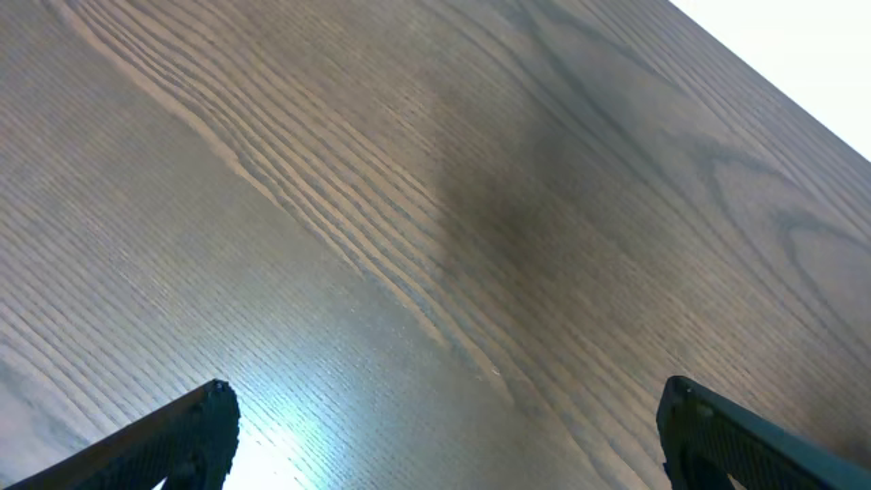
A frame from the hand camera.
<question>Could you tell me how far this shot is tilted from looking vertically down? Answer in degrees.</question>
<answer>about 12°</answer>
